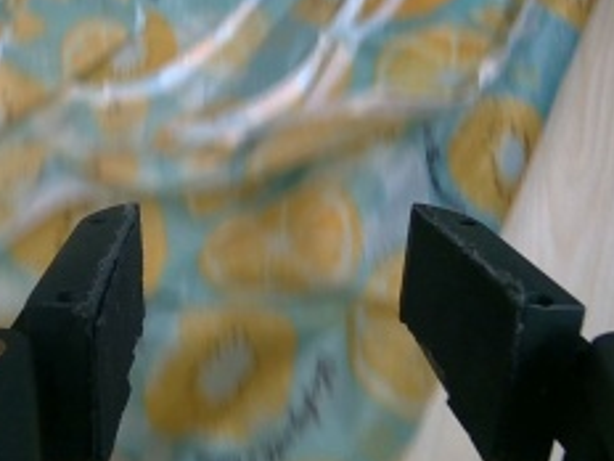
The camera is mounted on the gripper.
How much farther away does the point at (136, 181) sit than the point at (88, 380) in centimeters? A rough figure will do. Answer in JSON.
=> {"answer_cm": 15}
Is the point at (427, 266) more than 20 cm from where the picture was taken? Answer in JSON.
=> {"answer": false}
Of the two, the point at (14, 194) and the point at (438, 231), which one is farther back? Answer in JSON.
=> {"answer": "point at (14, 194)"}
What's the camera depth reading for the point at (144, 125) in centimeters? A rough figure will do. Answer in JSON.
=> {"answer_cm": 23}
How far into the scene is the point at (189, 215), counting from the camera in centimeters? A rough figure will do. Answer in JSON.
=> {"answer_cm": 22}
